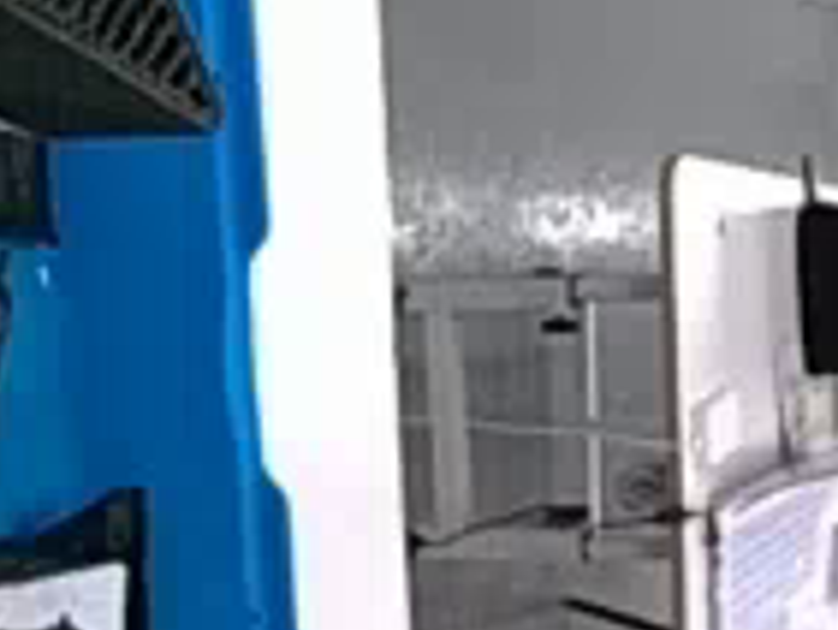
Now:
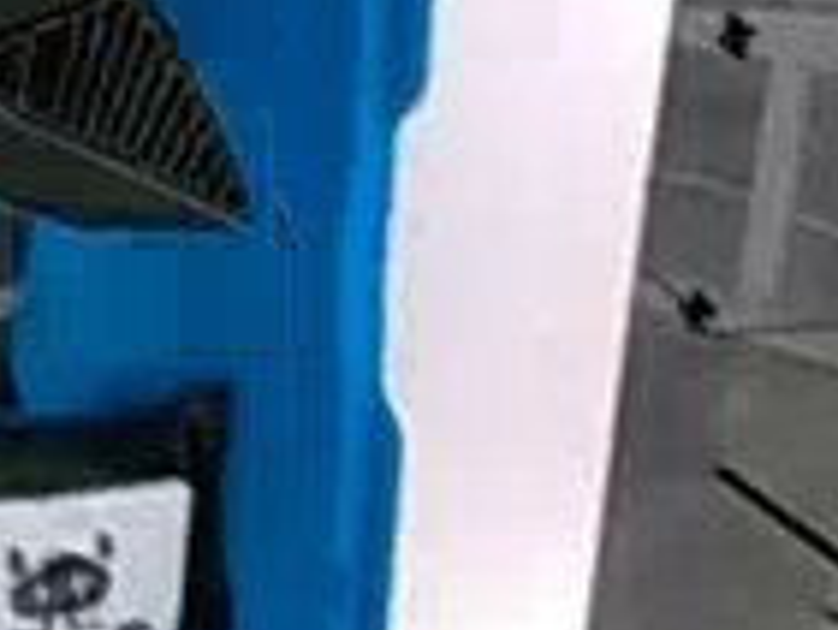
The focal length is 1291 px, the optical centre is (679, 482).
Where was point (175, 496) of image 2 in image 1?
[112, 576]
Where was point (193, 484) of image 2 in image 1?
[126, 565]
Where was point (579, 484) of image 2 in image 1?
[387, 604]
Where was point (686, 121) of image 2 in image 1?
hidden
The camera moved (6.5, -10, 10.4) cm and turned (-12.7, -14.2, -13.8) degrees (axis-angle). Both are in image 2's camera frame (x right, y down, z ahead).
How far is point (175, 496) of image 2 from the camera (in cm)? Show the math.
Same point in image 1: (112, 576)
Lens distortion: small
Corrected for the turn = (112, 576) rotated by (12.7, 14.2, 13.8) degrees = (482, 199)
Parallax in x = 482 - 175 = 307 px
Pixels from centre = 482 - 679 = -197 px
Depth = (focal length * move right - pixels from centre * move ahead) / parallax = (1291 * 6.5 - (-197) * 10.4) / 307 = (8391.5 - (-2048.8)) / 307 = 10440.3 / 307 = 34.0 cm
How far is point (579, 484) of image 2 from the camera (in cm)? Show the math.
Same point in image 1: (387, 604)
Lens distortion: small
Corrected for the turn = (387, 604) rotated by (12.7, 14.2, 13.8) degrees = (723, 284)
Parallax in y = 284 - 484 = -200 px
Pixels from centre = 284 - 482 = -198 px
Depth = (focal length * move down - pixels from centre * move ahead) / parallax = (1291 * (-10) - (-198) * 10.4) / (-200) = (-12910 - (-2059.2)) / (-200) = -10850.8 / (-200) = 54.3 cm
